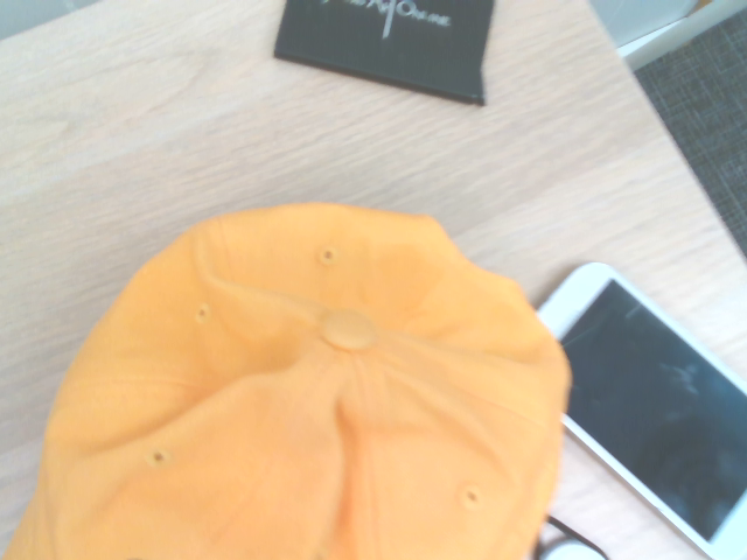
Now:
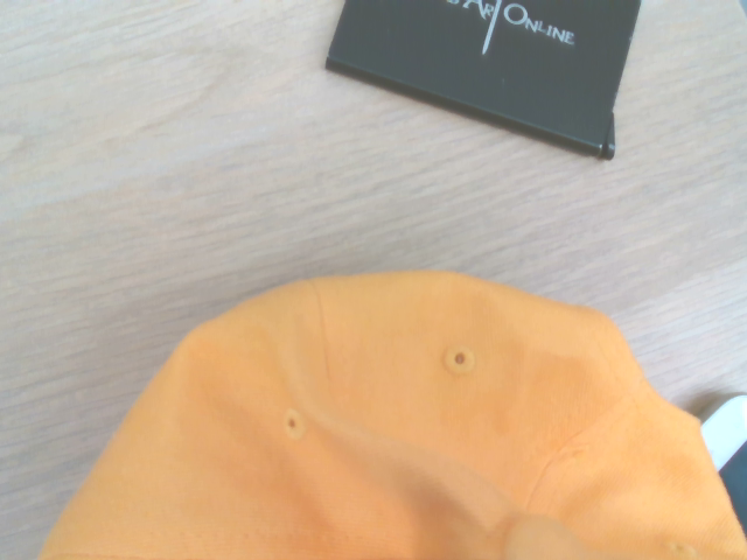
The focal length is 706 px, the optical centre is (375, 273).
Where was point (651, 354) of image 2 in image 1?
[525, 240]
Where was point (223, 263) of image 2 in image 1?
[213, 198]
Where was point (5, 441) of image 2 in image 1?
[71, 329]
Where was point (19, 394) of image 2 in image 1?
[79, 297]
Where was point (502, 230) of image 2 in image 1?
[411, 161]
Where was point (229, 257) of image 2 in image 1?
[217, 194]
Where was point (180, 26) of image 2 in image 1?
[171, 37]
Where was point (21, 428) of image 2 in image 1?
[82, 319]
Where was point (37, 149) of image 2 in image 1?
[78, 130]
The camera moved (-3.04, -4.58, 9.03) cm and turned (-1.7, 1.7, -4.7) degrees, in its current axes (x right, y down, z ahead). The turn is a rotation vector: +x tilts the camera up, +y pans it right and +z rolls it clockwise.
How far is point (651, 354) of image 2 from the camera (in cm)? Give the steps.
Match in image 1: (525, 240)
Lens distortion: small
Without the rotation = (525, 240) rotated by (1.7, -1.7, 4.7) degrees = (507, 231)
Disparity in x = 507 - 651 = -144 px
Pixels from centre = 507 - 375 = 132 px
Depth = (focal length * move right - pixels from centre * move ahead) / disparity = (706 * (-3.04) - 132 * 9.03) / (-144) = (-2146.24 - 1191.96) / (-144) = -3338.2 / (-144) = 23.2 cm
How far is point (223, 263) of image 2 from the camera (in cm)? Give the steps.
Match in image 1: (213, 198)
Lens distortion: small
Without the rotation = (213, 198) rotated by (1.7, -1.7, 4.7) degrees = (198, 162)
Disparity in y = 162 - 263 = -101 px
Pixels from centre = 162 - 273 = -111 px
Depth = (focal length * move down - pixels from centre * move ahead) / disparity = (706 * (-4.58) - (-111) * 9.03) / (-101) = (-3233.48 - (-1002.33)) / (-101) = -2231.15 / (-101) = 22.1 cm
